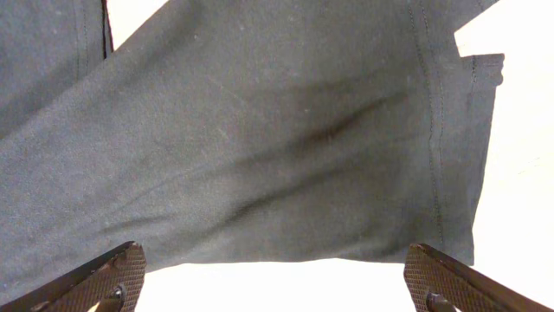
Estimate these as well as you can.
How far apart are the jaw tips and the dark fabric at [268, 137]? Roughly is fine. Answer: approximately 117 mm
